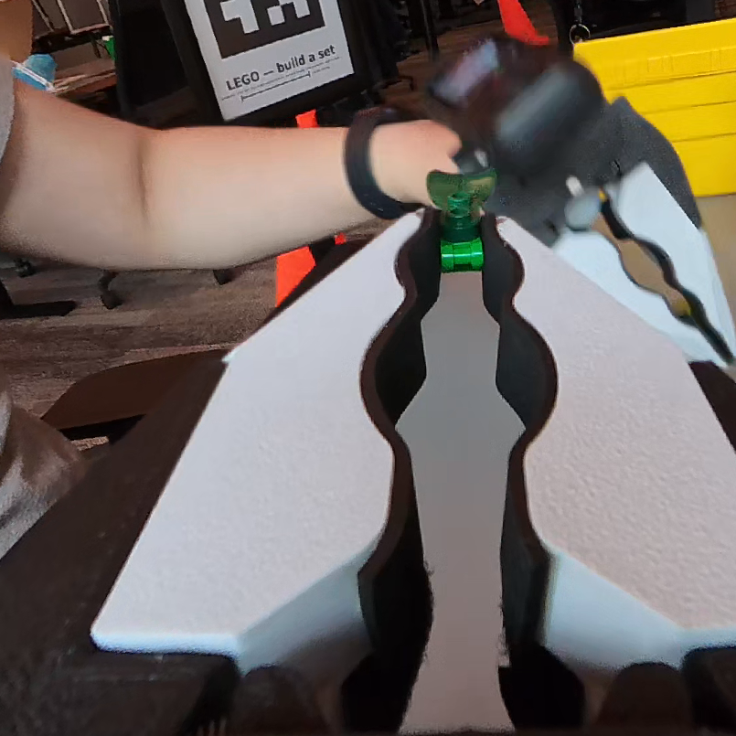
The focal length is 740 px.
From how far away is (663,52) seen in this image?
659mm

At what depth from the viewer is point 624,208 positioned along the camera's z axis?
1.021 ft

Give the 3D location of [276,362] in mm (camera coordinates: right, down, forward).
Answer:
(-10, -2, 99)

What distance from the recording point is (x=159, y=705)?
0.216 feet

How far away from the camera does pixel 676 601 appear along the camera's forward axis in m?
0.07

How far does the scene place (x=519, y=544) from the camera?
7.4 cm

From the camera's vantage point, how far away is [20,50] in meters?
2.70

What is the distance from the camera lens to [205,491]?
0.08 m

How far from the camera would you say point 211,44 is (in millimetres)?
813

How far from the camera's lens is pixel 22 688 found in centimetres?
6.9
